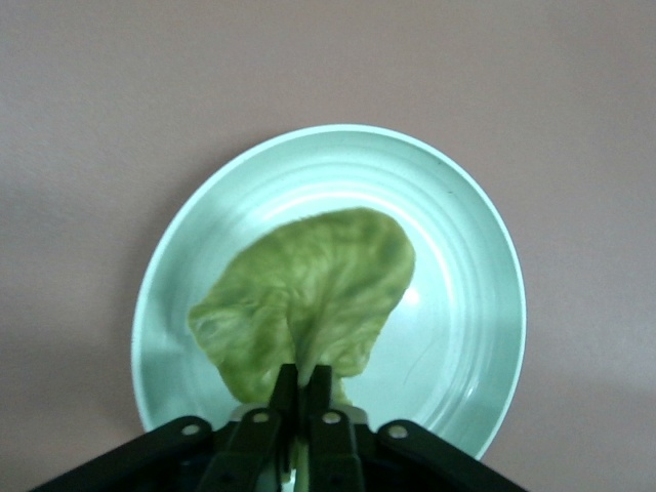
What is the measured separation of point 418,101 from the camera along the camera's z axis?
0.231 m

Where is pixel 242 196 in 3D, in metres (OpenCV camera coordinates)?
(-0.040, -0.025, 0.180)

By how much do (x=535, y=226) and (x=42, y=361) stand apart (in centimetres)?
28.3

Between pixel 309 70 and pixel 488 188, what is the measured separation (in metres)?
0.129

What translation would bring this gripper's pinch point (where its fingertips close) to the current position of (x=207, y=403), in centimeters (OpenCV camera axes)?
(-4.7, 0.9, 1.9)

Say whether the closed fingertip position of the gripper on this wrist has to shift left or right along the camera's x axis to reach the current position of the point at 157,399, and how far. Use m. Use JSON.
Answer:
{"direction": "left", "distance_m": 0.061}

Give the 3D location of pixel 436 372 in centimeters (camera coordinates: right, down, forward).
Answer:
(6.0, 7.0, 22.6)

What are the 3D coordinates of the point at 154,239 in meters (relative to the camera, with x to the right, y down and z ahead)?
(-0.084, -0.005, 0.188)

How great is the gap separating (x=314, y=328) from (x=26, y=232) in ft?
0.436

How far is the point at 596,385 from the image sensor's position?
28.1 cm

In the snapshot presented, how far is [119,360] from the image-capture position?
0.602ft

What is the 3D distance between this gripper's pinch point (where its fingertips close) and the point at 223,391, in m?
0.046

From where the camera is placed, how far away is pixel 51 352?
17.5cm

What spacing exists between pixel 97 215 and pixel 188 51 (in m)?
0.089

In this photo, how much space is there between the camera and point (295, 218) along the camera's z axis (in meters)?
0.194

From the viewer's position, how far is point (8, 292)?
169mm

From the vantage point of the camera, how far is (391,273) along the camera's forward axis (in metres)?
0.157

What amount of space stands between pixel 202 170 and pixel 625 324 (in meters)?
0.309

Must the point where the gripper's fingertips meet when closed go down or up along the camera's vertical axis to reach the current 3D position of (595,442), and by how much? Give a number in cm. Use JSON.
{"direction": "down", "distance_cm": 7.5}

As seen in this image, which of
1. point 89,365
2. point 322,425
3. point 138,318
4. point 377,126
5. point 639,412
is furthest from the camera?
point 639,412

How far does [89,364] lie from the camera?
0.180m

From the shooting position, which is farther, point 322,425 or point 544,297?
point 544,297

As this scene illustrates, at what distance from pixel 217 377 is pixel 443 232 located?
137 mm

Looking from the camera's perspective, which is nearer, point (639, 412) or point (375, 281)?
point (375, 281)

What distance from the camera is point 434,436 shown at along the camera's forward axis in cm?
11.0

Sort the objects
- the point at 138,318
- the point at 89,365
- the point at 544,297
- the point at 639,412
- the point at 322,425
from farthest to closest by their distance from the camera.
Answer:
the point at 639,412 → the point at 544,297 → the point at 89,365 → the point at 138,318 → the point at 322,425

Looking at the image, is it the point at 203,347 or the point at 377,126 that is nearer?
the point at 203,347
